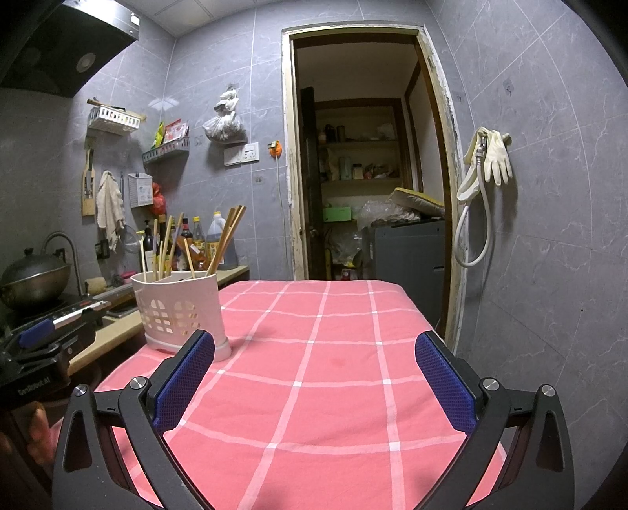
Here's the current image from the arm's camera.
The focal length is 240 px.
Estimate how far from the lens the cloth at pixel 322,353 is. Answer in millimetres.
336 mm

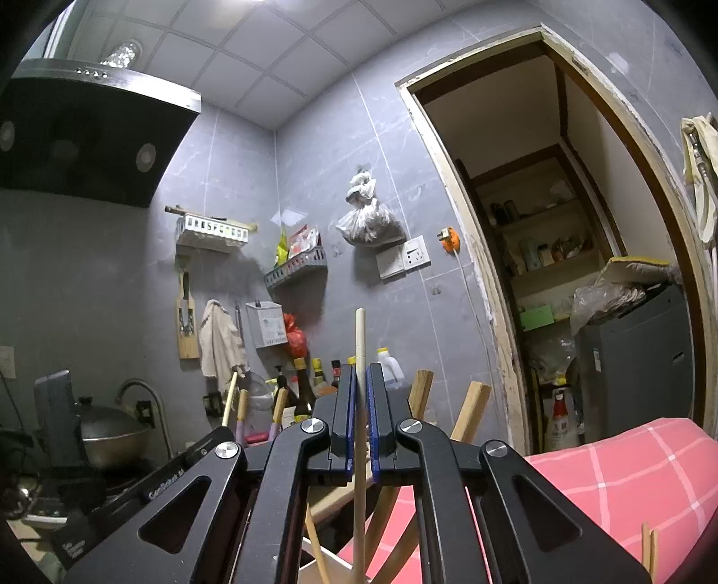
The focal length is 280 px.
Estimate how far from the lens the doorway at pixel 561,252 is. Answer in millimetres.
1535 mm

